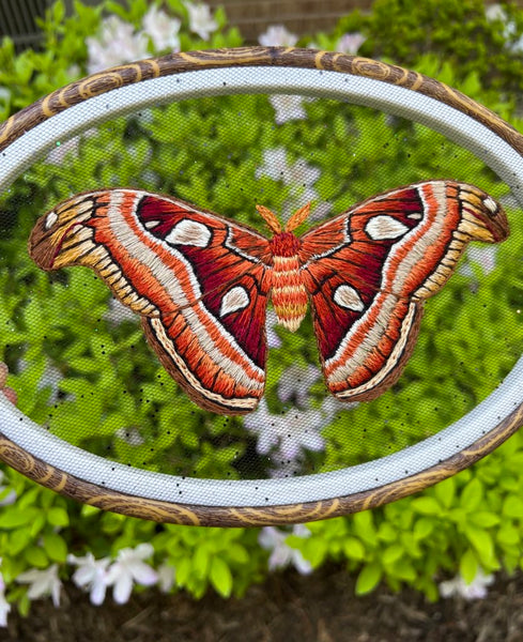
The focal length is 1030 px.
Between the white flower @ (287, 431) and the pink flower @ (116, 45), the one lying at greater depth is the pink flower.
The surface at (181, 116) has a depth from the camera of 70.9 cm.
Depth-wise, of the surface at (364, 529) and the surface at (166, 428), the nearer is the surface at (166, 428).
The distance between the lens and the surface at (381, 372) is 70.7 cm.
